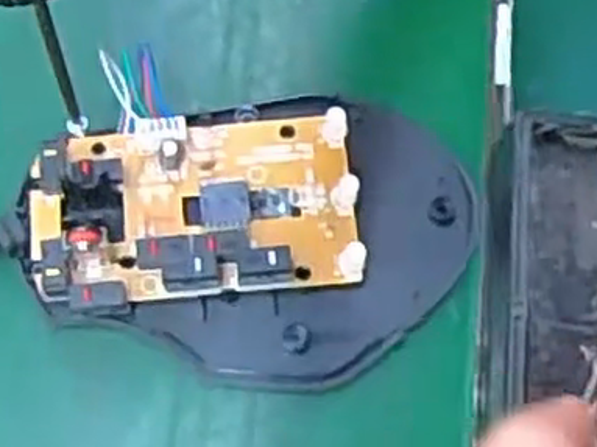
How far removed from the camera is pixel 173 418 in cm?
25.3

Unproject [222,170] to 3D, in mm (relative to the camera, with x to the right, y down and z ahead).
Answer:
(-19, -13, 268)

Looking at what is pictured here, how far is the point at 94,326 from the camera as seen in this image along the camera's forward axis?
0.853 feet

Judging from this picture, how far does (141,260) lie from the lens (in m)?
0.26

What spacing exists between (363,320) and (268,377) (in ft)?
0.09

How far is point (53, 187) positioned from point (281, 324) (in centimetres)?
6.7

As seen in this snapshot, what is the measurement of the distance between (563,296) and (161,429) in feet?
0.33

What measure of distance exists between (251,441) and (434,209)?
0.07 metres

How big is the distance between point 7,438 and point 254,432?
0.06m

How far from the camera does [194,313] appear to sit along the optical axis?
261 mm

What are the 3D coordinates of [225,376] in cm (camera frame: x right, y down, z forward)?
(-1.8, 3.7, 25.7)

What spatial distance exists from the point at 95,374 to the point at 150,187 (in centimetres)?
4.8

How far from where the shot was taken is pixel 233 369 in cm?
25.7

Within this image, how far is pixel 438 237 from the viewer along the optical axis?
0.877 ft

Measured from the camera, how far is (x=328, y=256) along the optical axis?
26.1 centimetres

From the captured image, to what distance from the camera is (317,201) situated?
0.27 m

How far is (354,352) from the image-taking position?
0.26m

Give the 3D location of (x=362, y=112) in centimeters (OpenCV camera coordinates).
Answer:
(1.6, -2.9, 28.0)
